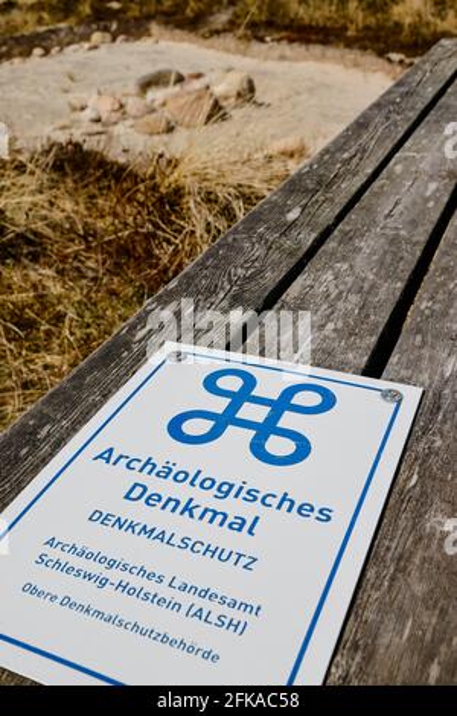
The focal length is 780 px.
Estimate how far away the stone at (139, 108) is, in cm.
587.9
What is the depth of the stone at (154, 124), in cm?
523.8
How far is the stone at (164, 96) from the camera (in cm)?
606.6
